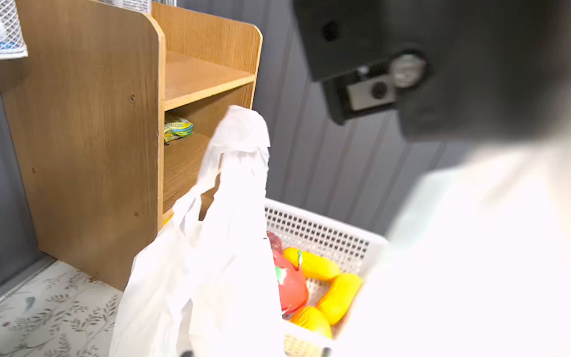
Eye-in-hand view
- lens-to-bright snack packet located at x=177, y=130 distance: 595 mm.
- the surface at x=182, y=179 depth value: 489 mm.
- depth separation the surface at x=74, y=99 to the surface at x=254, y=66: 243 mm.
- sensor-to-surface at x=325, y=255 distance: 616 mm.
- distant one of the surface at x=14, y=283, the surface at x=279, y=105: The surface at x=279, y=105.
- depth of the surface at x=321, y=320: 451 mm.
